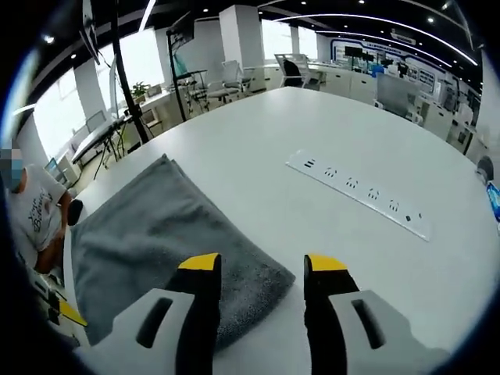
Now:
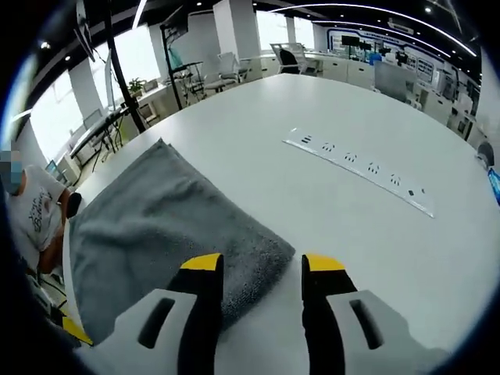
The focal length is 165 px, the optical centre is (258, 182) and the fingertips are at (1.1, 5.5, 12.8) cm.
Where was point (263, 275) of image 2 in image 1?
[266, 299]
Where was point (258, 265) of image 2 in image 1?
[261, 290]
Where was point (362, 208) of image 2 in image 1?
[360, 236]
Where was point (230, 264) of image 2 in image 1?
[236, 288]
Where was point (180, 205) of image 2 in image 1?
[184, 226]
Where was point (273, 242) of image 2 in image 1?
[276, 271]
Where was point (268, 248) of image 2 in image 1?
[271, 276]
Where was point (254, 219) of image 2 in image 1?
[258, 247]
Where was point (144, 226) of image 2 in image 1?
[149, 246]
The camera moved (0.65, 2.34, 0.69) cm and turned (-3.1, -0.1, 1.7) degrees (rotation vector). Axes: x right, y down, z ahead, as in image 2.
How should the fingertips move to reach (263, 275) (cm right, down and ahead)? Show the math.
Match in image 1: (266, 299)
Lens distortion: too large to triangulate
Estimated depth ~ 13.4 cm
Right of the camera ~ 0.4 cm
Down from the camera ~ 8.5 cm
From the fingertips = (right, down, depth) - fingertips = (0.4, 8.5, 13.4) - (1.1, 5.5, 12.8) = (-0.7, 3.0, 0.6) cm
Would closing now pinch that exact spot? no
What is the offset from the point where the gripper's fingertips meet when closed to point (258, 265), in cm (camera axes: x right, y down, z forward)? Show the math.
Match in image 1: (261, 290)
Lens distortion: too large to triangulate
Estimated depth ~ 14.0 cm
Right of the camera ~ 0.0 cm
Down from the camera ~ 7.7 cm
From the fingertips = (right, down, depth) - fingertips = (0.0, 7.7, 14.0) - (1.1, 5.5, 12.8) = (-1.1, 2.2, 1.2) cm
Would closing now pinch that exact spot? no
